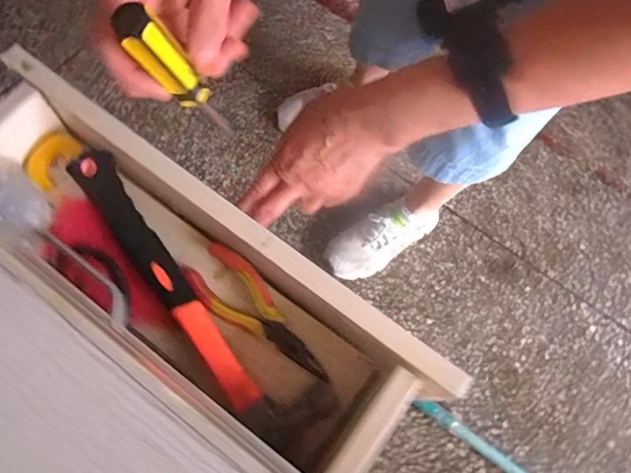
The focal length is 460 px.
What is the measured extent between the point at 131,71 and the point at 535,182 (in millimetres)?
1040

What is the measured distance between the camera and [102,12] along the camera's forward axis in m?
1.20

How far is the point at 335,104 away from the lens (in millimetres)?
382

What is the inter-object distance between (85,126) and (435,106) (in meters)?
0.32

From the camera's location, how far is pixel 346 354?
0.42 metres

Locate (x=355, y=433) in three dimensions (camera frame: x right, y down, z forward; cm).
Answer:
(3.0, 14.8, 34.9)

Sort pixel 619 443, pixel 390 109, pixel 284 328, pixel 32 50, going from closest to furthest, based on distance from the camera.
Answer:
pixel 390 109 < pixel 284 328 < pixel 619 443 < pixel 32 50

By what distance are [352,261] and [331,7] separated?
701mm

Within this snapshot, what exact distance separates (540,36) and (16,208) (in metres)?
0.42

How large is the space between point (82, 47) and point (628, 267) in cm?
137.6

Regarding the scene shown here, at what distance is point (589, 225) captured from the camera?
3.496 ft

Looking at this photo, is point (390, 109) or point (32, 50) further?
point (32, 50)

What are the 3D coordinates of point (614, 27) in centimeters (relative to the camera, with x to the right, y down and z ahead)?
(18.6, -13.0, 30.0)

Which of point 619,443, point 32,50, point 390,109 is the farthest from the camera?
point 32,50

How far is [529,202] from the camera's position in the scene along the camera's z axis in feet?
3.54

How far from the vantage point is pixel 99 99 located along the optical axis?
3.483 ft

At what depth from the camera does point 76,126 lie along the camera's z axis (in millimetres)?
439

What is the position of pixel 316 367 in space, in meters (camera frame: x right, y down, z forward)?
(0.000, 0.117, 0.413)

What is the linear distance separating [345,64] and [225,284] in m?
0.89

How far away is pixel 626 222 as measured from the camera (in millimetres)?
1076

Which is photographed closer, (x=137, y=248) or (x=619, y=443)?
(x=137, y=248)

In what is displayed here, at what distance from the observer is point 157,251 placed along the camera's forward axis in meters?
0.43
